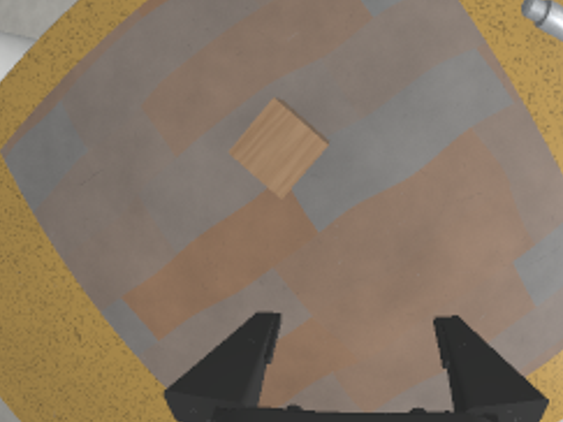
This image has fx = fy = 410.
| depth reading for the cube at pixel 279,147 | 218 mm |
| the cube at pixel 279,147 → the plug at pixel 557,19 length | 191 mm |
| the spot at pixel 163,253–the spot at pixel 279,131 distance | 130 mm |
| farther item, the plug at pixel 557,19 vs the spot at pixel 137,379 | the spot at pixel 137,379 |
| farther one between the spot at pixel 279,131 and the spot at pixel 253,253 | the spot at pixel 253,253 |
